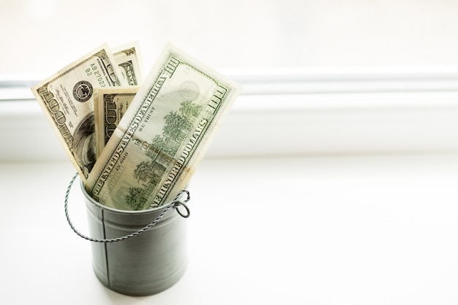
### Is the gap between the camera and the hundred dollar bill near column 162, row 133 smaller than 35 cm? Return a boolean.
False

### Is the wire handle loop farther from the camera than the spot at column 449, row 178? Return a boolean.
False

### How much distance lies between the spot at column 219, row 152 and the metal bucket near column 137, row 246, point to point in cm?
23.6

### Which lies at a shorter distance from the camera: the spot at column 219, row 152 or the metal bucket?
metal bucket

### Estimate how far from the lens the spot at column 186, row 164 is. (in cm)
58.3

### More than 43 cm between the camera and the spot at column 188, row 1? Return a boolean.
True

